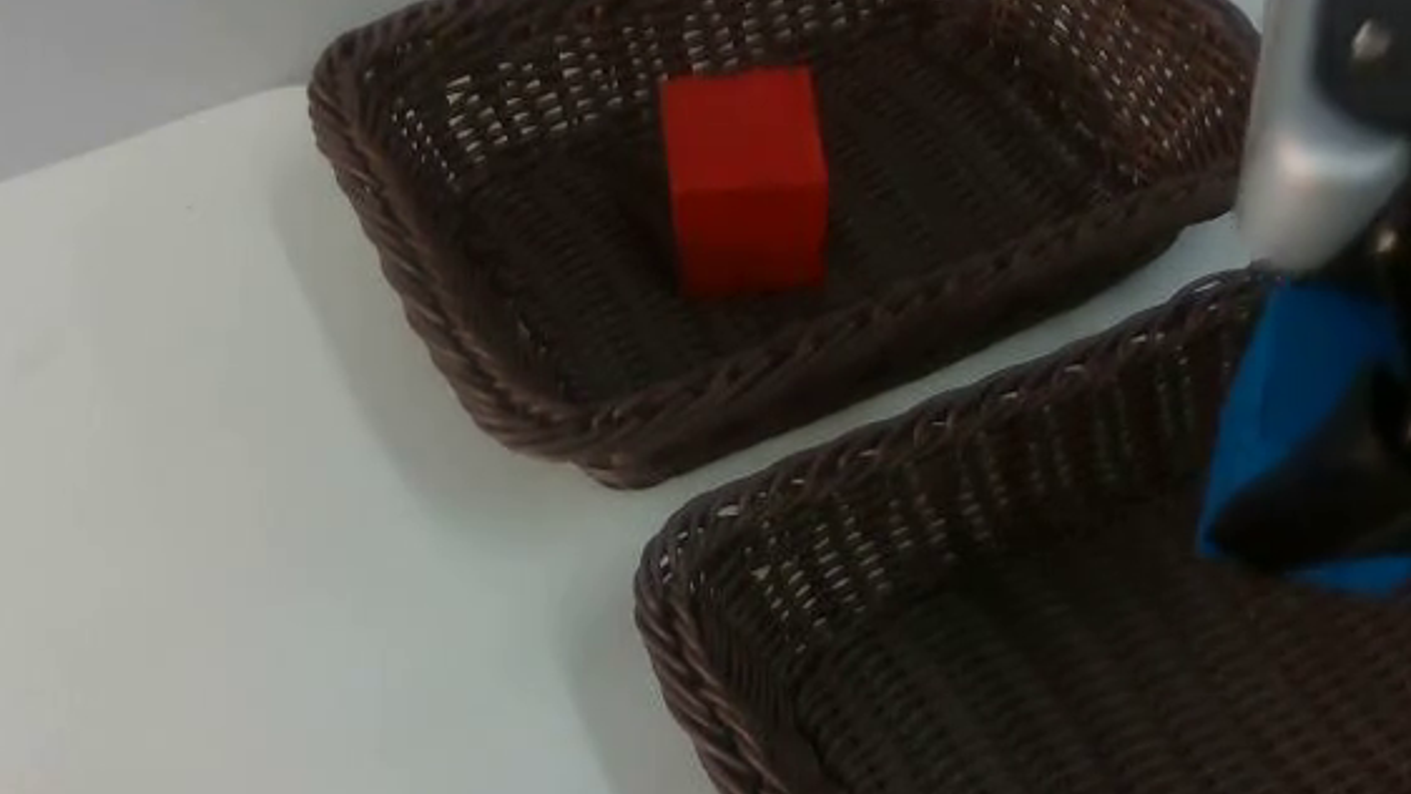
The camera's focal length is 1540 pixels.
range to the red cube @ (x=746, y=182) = 482mm
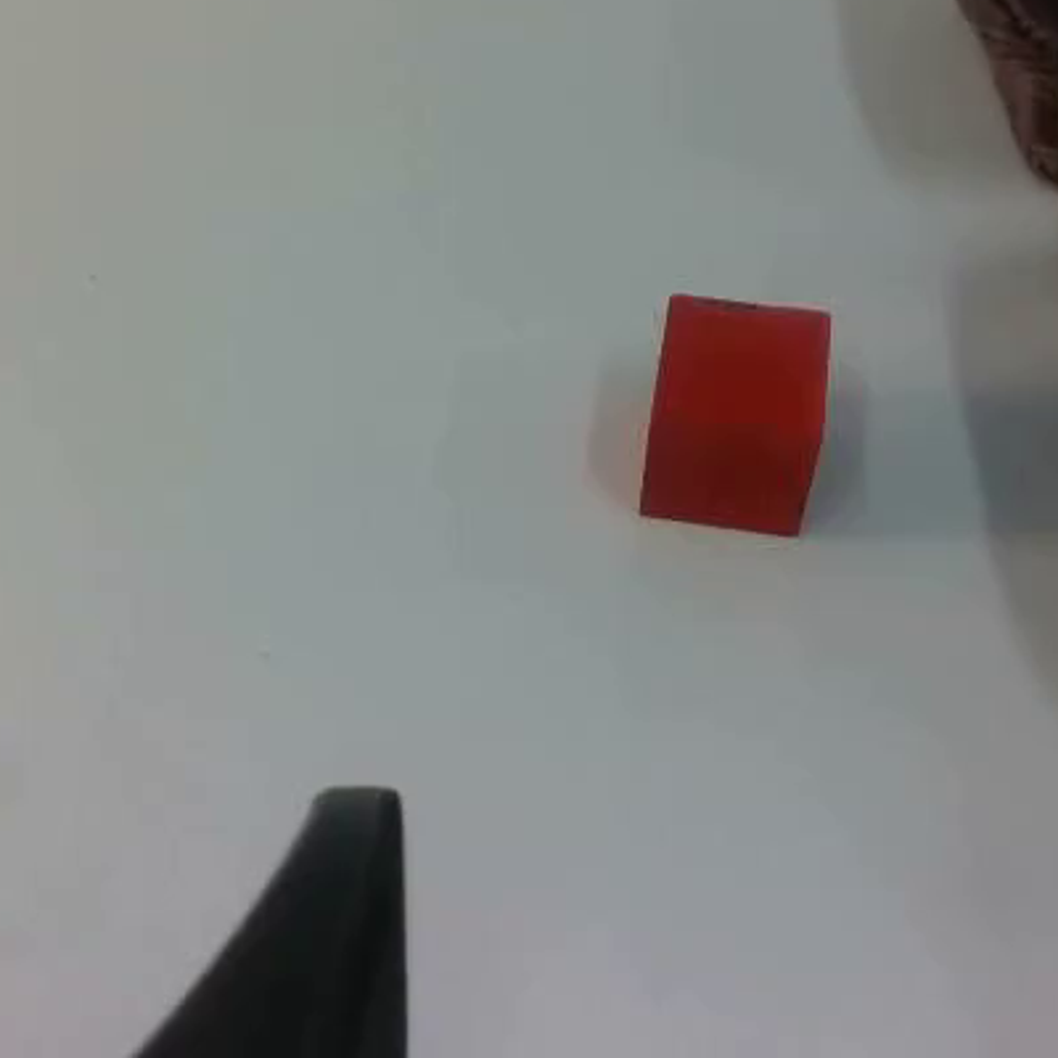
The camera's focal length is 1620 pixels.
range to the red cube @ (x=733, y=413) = 459mm
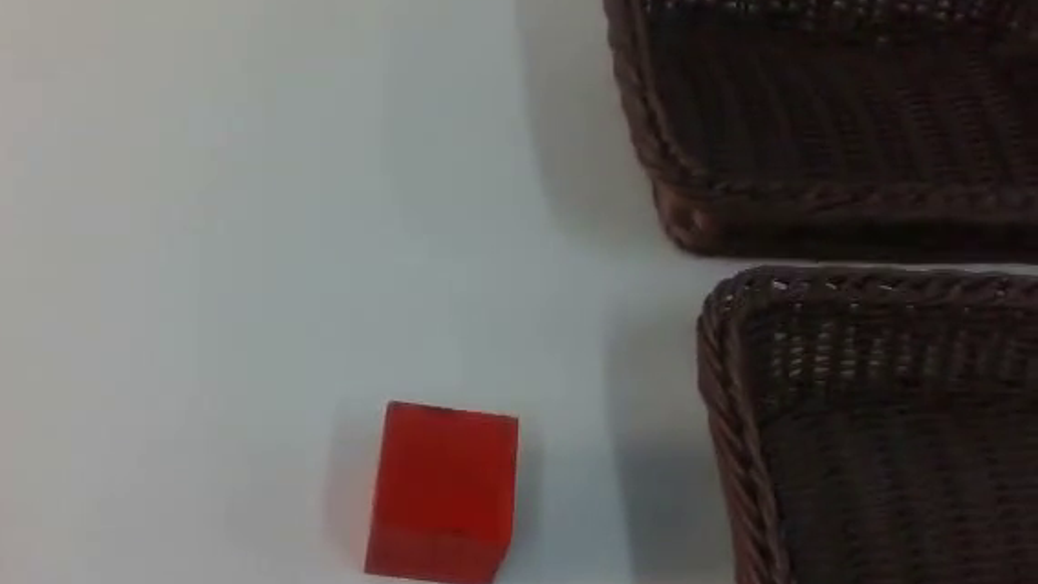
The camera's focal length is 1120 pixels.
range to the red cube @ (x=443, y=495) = 390mm
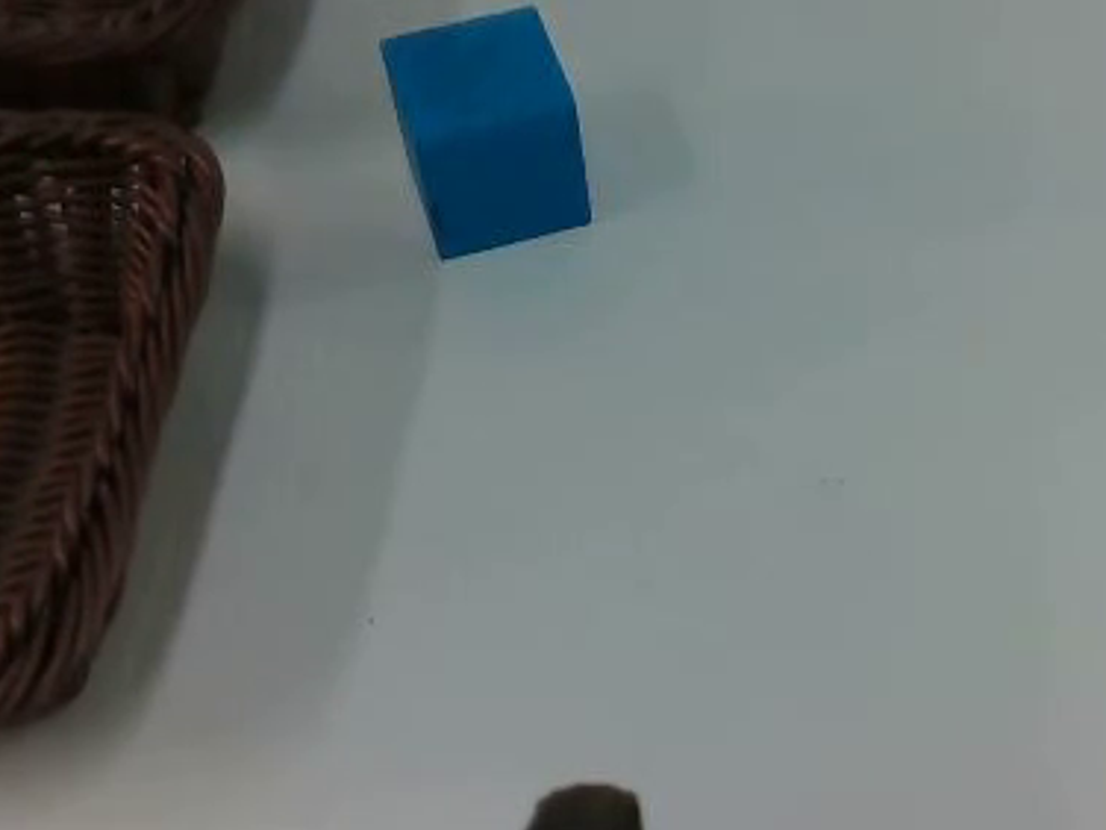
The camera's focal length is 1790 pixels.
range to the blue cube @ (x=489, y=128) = 515mm
